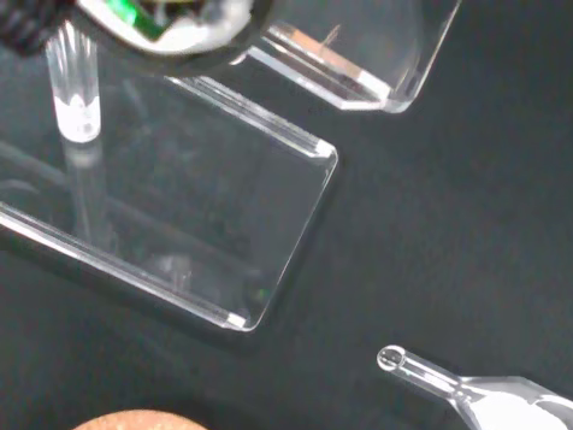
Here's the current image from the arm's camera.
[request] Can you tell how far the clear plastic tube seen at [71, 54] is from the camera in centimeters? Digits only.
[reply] 24.4
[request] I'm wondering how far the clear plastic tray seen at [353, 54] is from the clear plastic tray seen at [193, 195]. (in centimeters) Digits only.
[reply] 17.8
